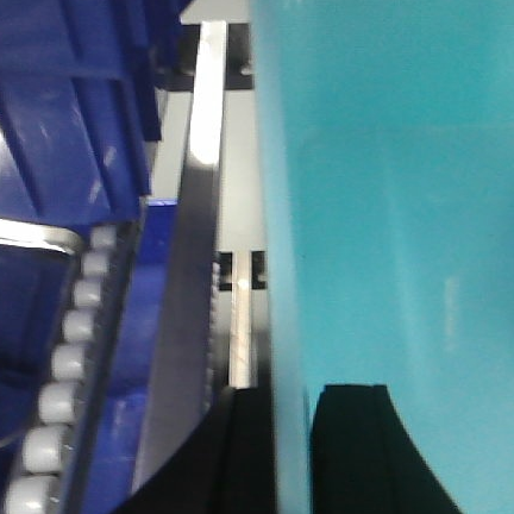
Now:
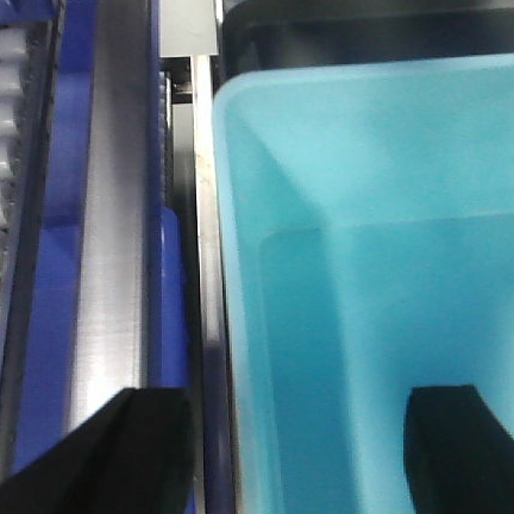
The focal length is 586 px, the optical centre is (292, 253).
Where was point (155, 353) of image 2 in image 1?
hidden
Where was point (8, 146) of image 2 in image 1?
[92, 315]
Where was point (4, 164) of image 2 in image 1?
[87, 330]
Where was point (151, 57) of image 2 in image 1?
[214, 249]
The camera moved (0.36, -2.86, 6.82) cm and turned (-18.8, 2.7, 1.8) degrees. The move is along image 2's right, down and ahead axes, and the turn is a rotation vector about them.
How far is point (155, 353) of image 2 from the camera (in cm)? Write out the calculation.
In image 1: hidden, so can't triangulate
Estimated depth ≈ 30.5 cm
